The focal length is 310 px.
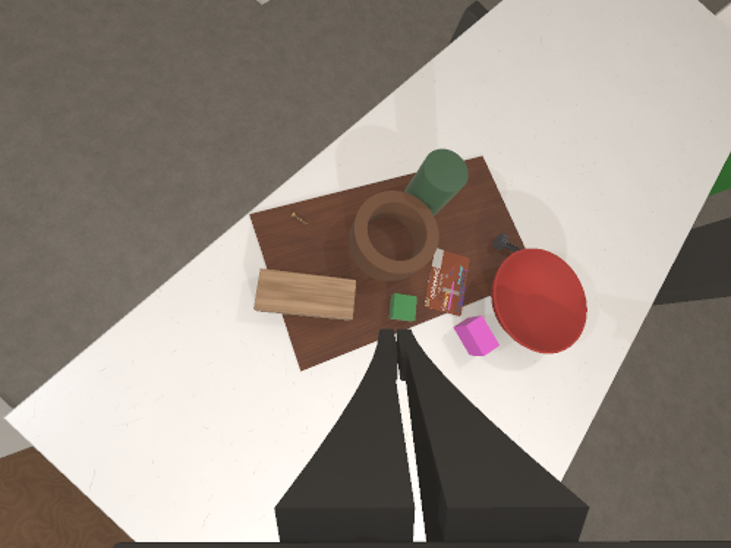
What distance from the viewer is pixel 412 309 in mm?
392

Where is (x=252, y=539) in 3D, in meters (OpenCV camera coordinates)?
(-0.117, 0.276, 0.326)

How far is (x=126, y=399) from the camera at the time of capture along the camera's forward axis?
1.090ft

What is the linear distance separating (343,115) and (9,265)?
141.7 centimetres

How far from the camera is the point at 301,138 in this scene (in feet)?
4.688

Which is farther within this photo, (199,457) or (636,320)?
(636,320)

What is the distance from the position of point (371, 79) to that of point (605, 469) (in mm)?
2124

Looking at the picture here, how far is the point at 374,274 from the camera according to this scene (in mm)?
396

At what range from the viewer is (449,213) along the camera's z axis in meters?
0.454

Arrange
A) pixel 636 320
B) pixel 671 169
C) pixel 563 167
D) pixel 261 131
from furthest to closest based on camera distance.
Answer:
pixel 261 131
pixel 671 169
pixel 563 167
pixel 636 320

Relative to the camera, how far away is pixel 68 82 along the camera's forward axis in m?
1.283

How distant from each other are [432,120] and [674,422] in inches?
76.46

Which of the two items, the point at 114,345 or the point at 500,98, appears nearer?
the point at 114,345

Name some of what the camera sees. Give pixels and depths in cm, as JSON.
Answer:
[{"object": "card", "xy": [447, 282], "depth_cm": 42.9}, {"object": "bolt", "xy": [503, 242], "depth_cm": 43.5}, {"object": "block", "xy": [305, 295], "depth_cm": 36.2}, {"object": "cylinder", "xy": [438, 179], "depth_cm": 36.9}, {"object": "bowl", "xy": [539, 301], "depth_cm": 44.6}]

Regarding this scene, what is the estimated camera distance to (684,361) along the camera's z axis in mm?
1565

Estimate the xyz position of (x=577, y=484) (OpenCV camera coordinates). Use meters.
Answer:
(0.906, 0.895, 1.319)

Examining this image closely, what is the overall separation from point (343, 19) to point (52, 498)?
2.053 metres

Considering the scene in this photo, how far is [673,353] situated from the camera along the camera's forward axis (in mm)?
1561
